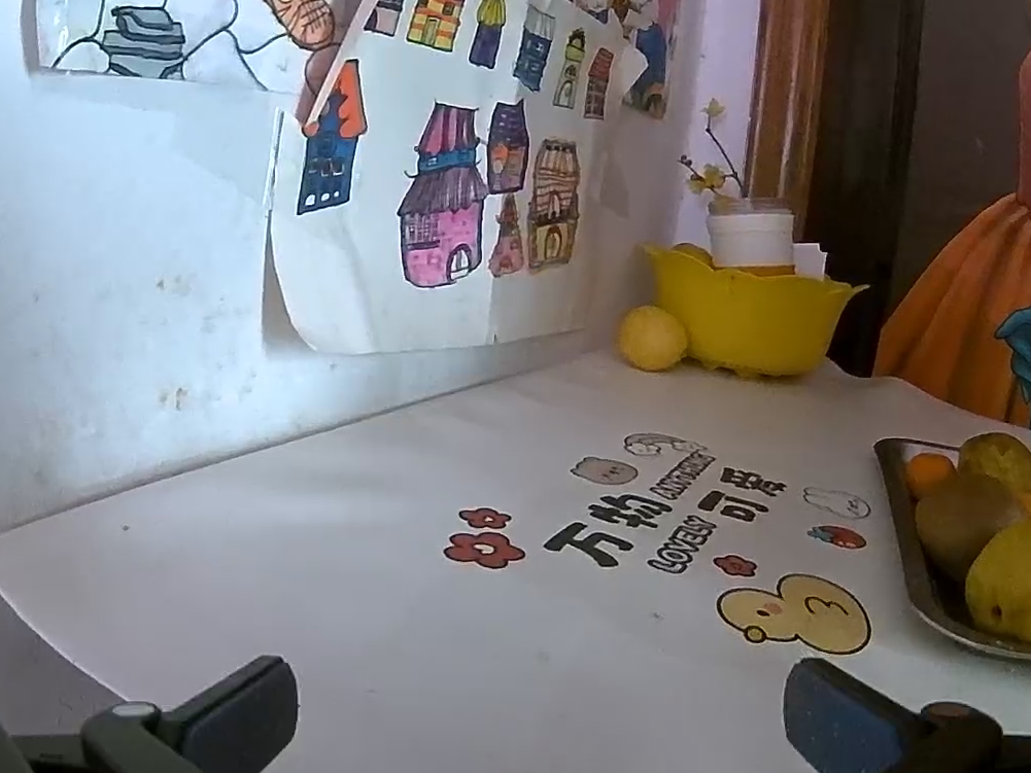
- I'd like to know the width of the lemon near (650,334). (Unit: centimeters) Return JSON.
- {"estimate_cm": 5.9}
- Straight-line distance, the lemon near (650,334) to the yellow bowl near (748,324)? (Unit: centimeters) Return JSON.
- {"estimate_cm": 8.8}
